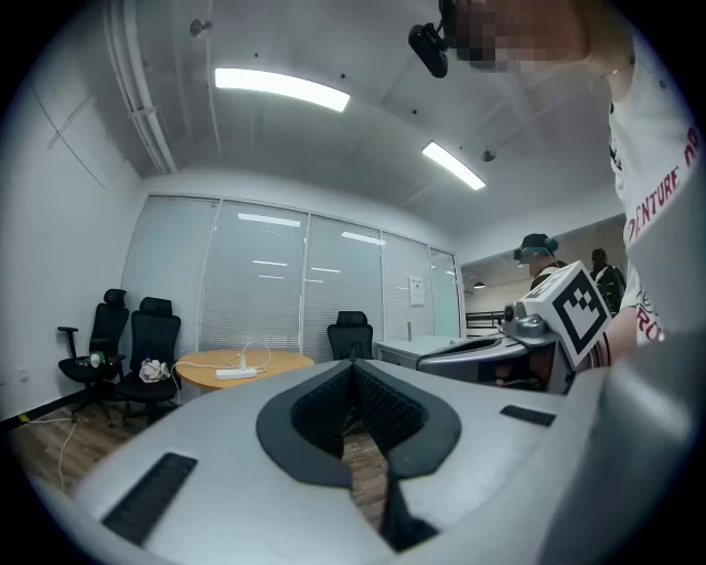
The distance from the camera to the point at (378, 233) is 2.5 m.
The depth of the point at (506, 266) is 4.8 m.
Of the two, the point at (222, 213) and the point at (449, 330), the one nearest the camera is the point at (222, 213).
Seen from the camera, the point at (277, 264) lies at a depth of 1.8 m.
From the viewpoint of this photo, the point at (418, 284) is 2.6 m away.
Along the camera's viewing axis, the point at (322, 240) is 2.0 m out.
